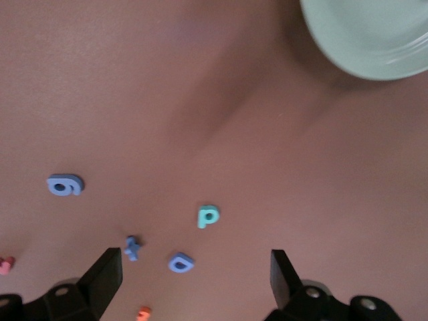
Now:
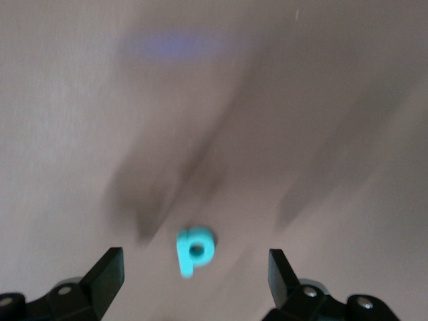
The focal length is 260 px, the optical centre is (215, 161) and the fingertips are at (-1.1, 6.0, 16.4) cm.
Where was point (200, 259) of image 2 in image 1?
[210, 220]
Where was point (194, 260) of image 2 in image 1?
[207, 220]
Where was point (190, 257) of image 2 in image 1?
[205, 219]
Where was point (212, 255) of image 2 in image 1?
[217, 219]
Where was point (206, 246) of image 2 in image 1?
[215, 214]
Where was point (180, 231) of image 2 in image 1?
[202, 206]
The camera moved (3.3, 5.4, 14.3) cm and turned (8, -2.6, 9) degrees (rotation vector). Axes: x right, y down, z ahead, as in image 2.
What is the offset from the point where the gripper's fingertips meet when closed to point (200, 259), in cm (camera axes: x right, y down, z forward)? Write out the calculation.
Match in image 1: (210, 220)
Lens distortion: small
Corrected for the turn = (210, 220) rotated by (-8, 2.6, -9) degrees = (234, 259)
Parallax in x = 234 − 200 = 34 px
Pixels from centre = 234 − 215 = 19 px
Depth = (focal length × move right − pixels from centre × move ahead) ÷ parallax = (260 × 3.3 − 19 × 14.3) ÷ 34 = (858 − 271.7) ÷ 34 = 586.3 ÷ 34 = 17.2 cm
Right of the camera = (x − centre x) × depth ÷ focal length = (200 − 215) × 17.2 ÷ 260 = -1.0 cm
Down from the camera = (y − centre y) × depth ÷ focal length = (259 − 161) × 17.2 ÷ 260 = 6.5 cm
From the fingertips = (right, down, depth) − fingertips = (-1.0, 6.5, 17.2) − (-1.1, 6.0, 16.4) = (0.1, 0.5, 0.8) cm
If I closed now, would that point be between the fingertips? maybe
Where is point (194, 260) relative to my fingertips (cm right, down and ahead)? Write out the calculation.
Match in image 1: (207, 220)
Lens distortion: small
Corrected for the turn = (207, 220) rotated by (-8, 2.6, -9) degrees = (231, 259)
Parallax in x = 231 − 194 = 37 px
Pixels from centre = 231 − 215 = 16 px
Depth = (focal length × move right − pixels from centre × move ahead) ÷ parallax = (260 × 3.3 − 16 × 14.3) ÷ 37 = (858 − 228.8) ÷ 37 = 629.2 ÷ 37 = 17.0 cm
Right of the camera = (x − centre x) × depth ÷ focal length = (194 − 215) × 17.0 ÷ 260 = -1.4 cm
Down from the camera = (y − centre y) × depth ÷ focal length = (260 − 161) × 17.0 ÷ 260 = 6.5 cm
From the fingertips = (right, down, depth) − fingertips = (-1.4, 6.5, 17.0) − (-1.1, 6.0, 16.4) = (-0.3, 0.5, 0.6) cm
If I closed now, would that point be between the fingertips? maybe
